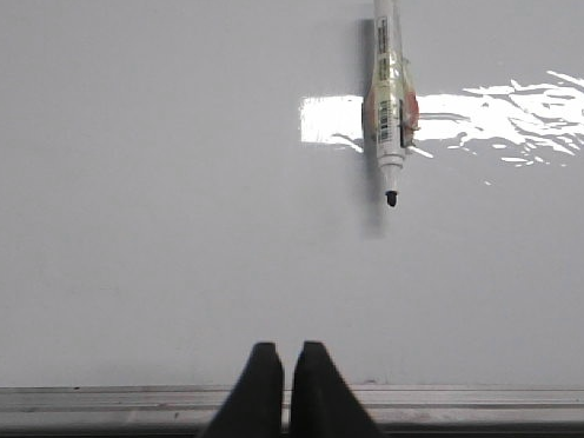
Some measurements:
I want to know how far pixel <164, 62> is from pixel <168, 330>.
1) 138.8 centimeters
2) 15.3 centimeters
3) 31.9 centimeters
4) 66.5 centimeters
2
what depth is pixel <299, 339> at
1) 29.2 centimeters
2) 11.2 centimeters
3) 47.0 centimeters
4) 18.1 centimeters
1
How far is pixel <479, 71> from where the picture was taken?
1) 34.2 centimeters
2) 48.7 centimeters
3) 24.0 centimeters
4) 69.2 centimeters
1
